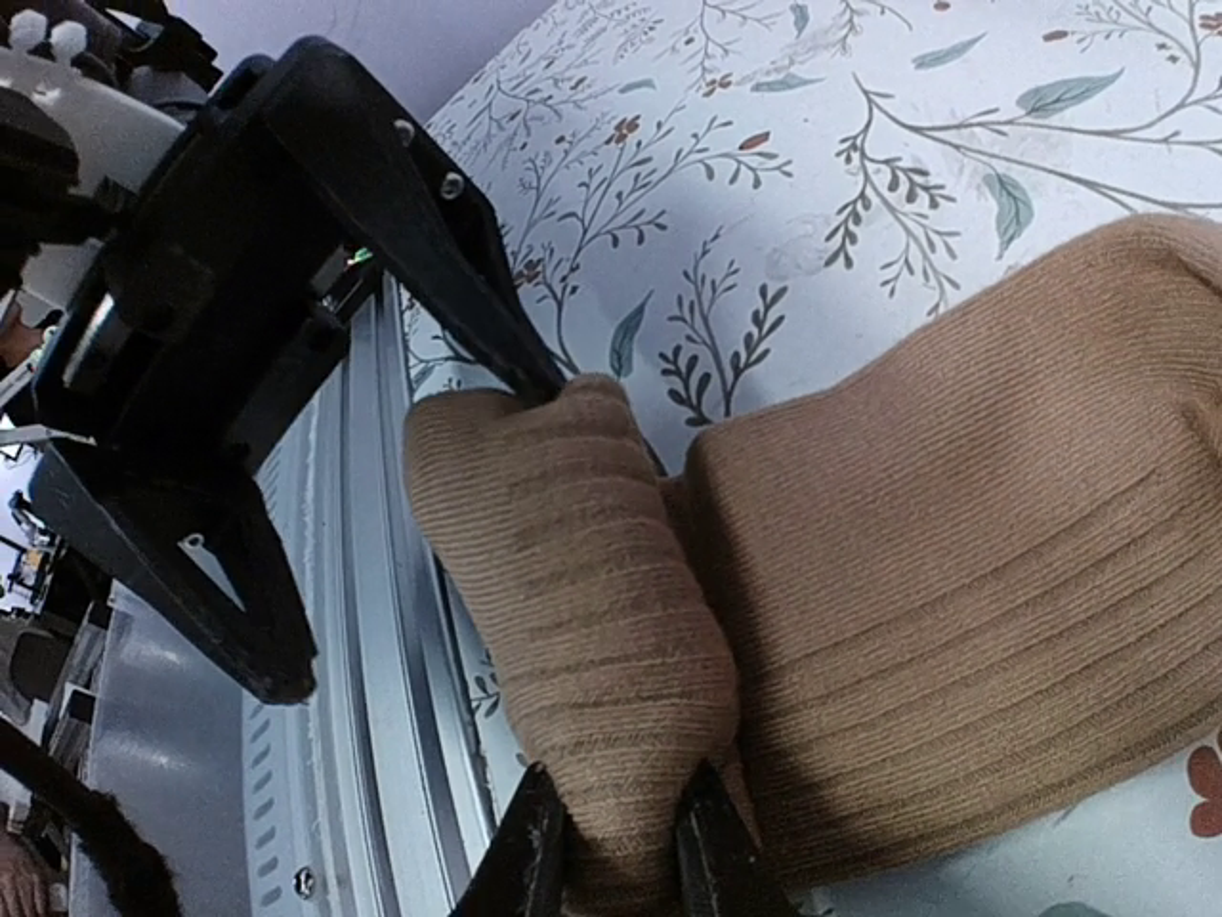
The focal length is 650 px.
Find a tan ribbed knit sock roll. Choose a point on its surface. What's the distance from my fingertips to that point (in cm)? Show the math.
Where the fingertips would meet: at (623, 787), depth ≈ 9.3 cm
Tan ribbed knit sock roll: at (537, 505), depth ≈ 9.6 cm
Ahead = object depth - fingertip depth = 9.6 - 9.3 = 0.3 cm
Right of the fingertips ≈ -1.3 cm
Down from the fingertips ≈ -4.5 cm
Distance = √(ahead² + right² + down²) = √(0.3² + (-1.3)² + (-4.5)²) = 4.7 cm
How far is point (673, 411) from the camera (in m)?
0.15
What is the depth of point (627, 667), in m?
0.08
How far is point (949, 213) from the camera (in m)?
0.13
